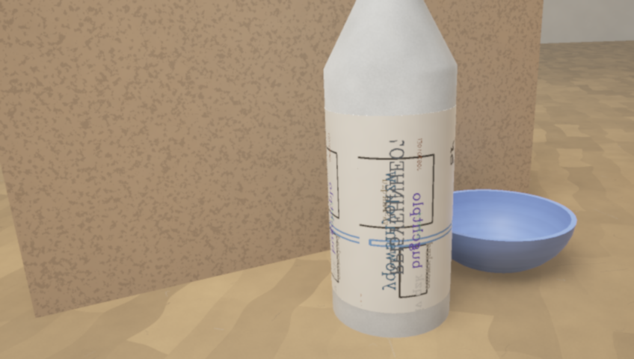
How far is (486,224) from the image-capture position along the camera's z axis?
1.284ft

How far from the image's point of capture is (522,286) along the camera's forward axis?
32.0 cm

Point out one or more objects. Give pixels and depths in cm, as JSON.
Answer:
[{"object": "bowl", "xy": [508, 224], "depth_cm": 38.6}]

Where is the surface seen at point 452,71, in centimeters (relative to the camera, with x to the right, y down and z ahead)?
(6.6, -5.3, 24.9)

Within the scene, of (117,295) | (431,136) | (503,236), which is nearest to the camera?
(431,136)

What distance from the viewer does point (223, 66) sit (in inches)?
12.62

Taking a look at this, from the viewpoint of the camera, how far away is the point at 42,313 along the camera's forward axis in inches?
12.25

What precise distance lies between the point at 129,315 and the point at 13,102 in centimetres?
13.8

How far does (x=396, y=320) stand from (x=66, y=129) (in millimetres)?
214

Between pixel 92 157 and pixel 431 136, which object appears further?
pixel 92 157

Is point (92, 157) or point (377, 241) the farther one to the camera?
point (92, 157)

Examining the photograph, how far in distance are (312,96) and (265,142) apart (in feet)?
0.149

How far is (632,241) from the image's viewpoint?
377 millimetres

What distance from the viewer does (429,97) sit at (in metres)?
0.241

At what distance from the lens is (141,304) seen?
0.321 meters

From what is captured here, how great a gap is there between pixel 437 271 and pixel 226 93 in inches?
6.68

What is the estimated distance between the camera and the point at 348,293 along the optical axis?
11.02 inches

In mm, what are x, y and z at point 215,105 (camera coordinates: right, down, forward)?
(-65, -47, 325)
